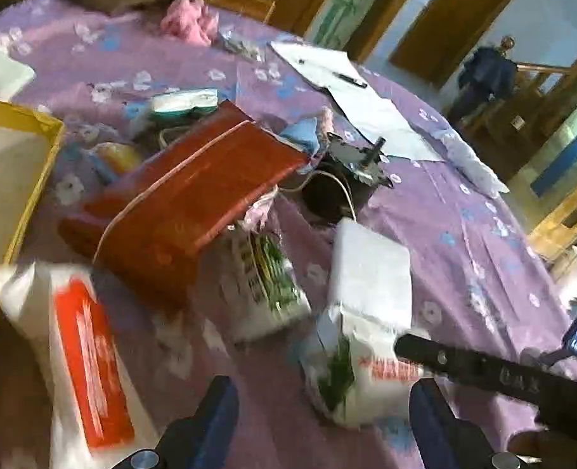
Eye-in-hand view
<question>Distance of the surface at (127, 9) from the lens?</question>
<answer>49.7 cm</answer>
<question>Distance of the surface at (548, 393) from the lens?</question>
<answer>14.3 cm</answer>
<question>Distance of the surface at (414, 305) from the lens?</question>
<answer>31.3 cm</answer>
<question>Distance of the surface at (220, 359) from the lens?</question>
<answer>20.1 cm</answer>
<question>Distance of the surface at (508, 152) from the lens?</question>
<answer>293.6 cm</answer>
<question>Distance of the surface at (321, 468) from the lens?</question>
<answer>18.1 cm</answer>
